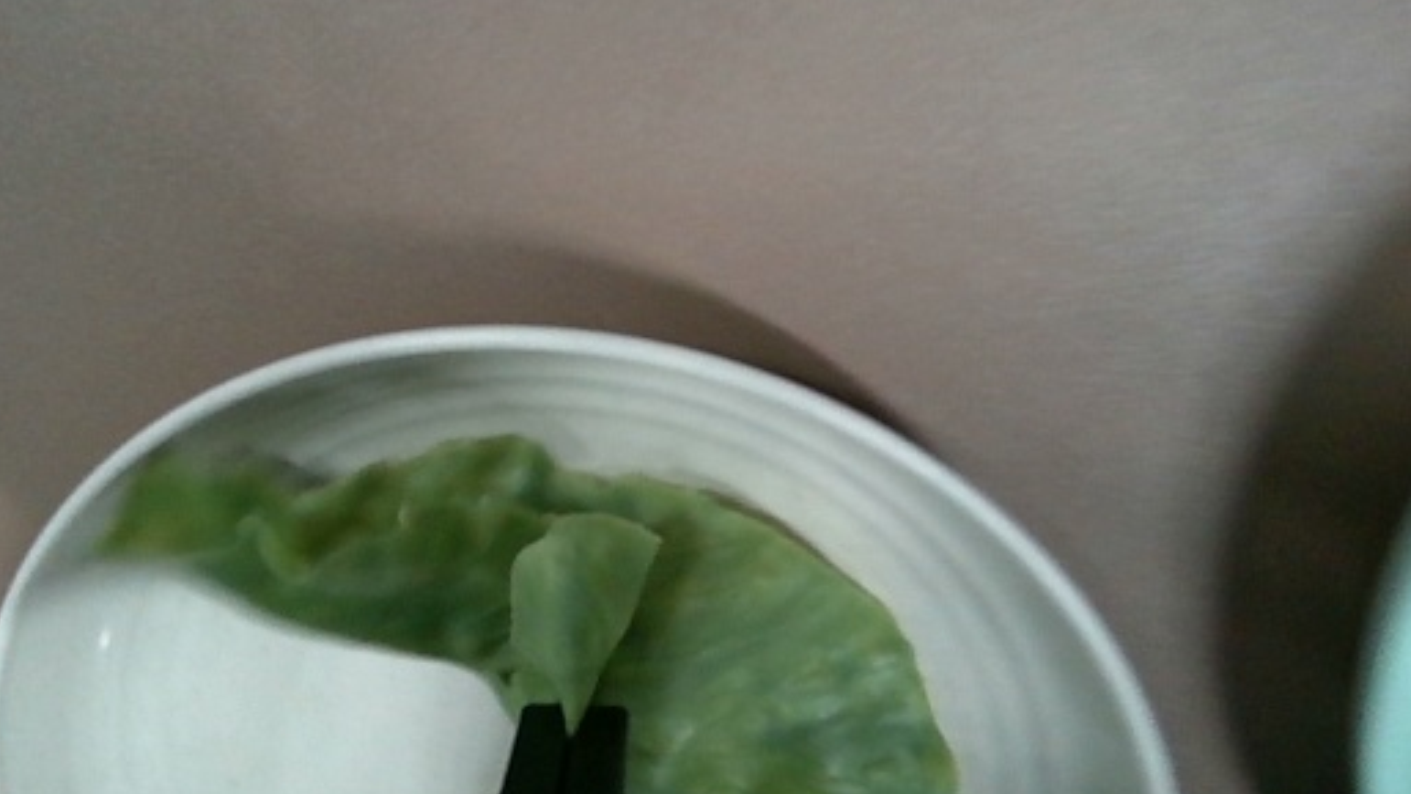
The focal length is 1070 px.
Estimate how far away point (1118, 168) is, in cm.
14.9
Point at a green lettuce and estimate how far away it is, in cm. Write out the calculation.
Position in the image: (646, 594)
Edge pixels: (511, 711), (631, 476)
Span in pixels = sqrt((631 - 511)**2 + (711 - 476)**2) = 264 px
Actual span ~ 4.0 cm
Distance from the camera = focal length * actual span / span in pixels = 1070 * 4.0 / 264 = 16.2 cm
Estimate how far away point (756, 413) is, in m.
0.15
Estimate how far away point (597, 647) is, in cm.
15.3
